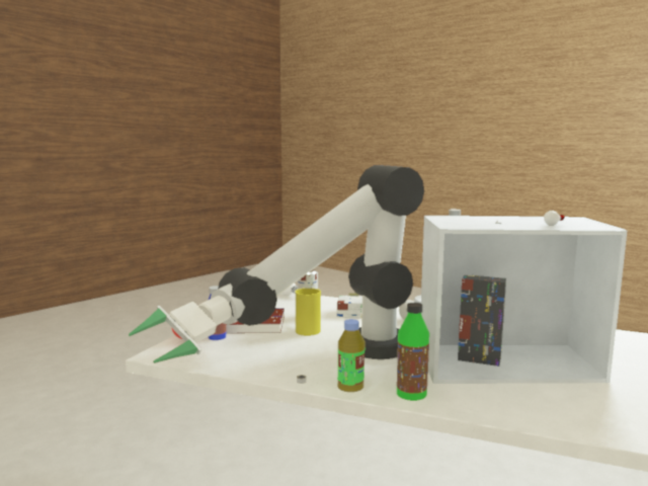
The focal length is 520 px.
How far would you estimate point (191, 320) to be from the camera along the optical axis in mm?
1077

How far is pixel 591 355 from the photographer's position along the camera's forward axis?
1088mm

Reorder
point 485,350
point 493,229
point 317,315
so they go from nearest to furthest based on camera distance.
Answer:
point 493,229
point 485,350
point 317,315

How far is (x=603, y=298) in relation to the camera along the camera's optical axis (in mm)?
1039

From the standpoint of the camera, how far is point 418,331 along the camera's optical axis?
95.0 cm

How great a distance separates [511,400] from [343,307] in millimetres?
577

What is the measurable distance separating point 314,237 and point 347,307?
361mm

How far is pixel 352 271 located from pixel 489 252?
1.045ft

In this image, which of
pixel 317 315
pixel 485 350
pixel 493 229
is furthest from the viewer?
pixel 317 315

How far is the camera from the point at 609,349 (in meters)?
1.017

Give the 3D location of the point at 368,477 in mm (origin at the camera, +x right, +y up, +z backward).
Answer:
(153, -811, -1789)

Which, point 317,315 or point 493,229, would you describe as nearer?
point 493,229

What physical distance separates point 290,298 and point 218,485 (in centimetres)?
69.9

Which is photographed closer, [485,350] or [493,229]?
[493,229]

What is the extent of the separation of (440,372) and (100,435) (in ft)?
5.192

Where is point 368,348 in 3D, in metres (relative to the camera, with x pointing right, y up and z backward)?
(0.099, -0.237, -1.158)

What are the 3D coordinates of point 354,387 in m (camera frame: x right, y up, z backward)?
(0.061, -0.281, -1.007)

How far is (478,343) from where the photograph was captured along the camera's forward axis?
110.2 cm

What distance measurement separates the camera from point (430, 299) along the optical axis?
3.519 ft

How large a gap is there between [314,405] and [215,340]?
37.9cm

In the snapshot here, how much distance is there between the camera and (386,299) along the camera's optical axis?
44.88 inches

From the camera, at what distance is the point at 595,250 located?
1.074m
